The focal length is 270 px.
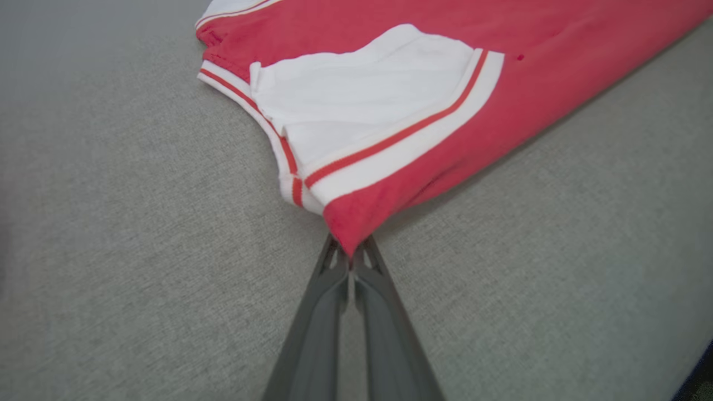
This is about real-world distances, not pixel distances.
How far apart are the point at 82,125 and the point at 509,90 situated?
27.2 cm

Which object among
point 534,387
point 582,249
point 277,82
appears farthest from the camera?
point 277,82

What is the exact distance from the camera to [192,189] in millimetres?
139

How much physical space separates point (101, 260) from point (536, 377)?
0.654ft

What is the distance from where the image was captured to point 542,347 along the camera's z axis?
0.111m

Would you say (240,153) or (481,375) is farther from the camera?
(240,153)

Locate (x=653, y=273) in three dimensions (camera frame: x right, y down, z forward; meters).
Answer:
(0.148, 0.030, 0.125)

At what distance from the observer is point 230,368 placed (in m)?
0.104

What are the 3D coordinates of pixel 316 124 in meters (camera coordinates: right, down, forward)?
(-0.020, -0.045, 0.135)

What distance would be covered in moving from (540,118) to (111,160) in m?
0.249

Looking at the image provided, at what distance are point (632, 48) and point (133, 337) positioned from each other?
0.342 meters

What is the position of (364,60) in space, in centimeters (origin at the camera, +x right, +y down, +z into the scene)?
(0.6, -9.9, 17.2)

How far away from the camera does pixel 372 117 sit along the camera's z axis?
14.2 centimetres

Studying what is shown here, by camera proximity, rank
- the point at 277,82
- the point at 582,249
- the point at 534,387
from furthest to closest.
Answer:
1. the point at 277,82
2. the point at 582,249
3. the point at 534,387

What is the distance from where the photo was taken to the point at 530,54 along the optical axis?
169mm

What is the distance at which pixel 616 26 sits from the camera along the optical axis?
0.187 metres

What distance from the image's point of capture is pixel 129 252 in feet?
0.406

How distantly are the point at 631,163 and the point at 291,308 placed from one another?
0.211 metres

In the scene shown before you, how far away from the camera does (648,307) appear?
0.118 metres

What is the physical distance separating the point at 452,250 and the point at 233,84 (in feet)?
0.550

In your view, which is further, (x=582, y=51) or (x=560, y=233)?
(x=582, y=51)

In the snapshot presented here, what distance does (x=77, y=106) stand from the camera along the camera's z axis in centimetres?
18.1

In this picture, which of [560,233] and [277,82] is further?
[277,82]
